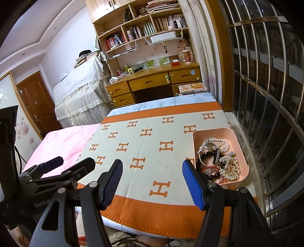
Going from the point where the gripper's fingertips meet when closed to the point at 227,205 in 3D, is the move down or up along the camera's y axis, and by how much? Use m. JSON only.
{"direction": "down", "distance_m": 0.018}

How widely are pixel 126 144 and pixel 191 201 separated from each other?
314 millimetres

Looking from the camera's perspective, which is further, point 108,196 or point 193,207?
point 193,207

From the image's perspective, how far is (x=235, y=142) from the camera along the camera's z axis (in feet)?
0.853

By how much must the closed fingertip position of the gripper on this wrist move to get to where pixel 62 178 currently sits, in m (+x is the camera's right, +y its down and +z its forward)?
(-0.093, 0.012, -0.045)

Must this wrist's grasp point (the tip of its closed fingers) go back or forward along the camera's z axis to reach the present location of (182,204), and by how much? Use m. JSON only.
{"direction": "forward", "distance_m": 0.093}

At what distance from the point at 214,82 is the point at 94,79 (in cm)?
150.4

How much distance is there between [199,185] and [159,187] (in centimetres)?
22.5

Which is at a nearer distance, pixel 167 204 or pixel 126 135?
pixel 167 204

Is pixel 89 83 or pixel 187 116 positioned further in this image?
pixel 89 83

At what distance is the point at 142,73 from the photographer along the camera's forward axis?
4.072 ft

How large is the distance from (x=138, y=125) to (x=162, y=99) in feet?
0.815

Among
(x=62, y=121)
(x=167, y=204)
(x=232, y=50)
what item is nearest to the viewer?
(x=167, y=204)

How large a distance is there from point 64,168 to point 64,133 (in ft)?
2.325

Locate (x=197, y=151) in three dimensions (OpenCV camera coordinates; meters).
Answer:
(0.130, 0.060, 0.320)

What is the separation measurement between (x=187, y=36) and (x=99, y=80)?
1332 millimetres

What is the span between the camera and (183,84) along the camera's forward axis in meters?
1.158

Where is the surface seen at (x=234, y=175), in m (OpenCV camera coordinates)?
(0.196, 0.106, 0.214)

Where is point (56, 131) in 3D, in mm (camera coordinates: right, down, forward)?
(-1424, 15, 1292)

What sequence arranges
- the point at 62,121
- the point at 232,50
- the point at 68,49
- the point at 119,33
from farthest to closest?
the point at 62,121, the point at 68,49, the point at 119,33, the point at 232,50

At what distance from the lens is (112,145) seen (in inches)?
18.28

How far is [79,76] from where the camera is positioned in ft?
4.663

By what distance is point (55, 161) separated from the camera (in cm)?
16.1

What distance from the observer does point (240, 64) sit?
1.769ft

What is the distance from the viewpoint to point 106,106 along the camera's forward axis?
1.526 metres

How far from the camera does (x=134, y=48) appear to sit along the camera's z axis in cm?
123.8

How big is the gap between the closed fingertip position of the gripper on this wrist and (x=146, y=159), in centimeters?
23.9
